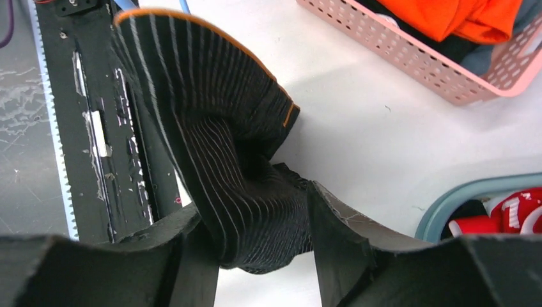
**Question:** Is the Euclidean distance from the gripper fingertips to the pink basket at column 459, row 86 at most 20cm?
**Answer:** no

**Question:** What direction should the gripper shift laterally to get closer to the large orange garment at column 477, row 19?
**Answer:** right

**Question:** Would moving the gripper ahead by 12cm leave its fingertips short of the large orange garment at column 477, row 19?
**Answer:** yes

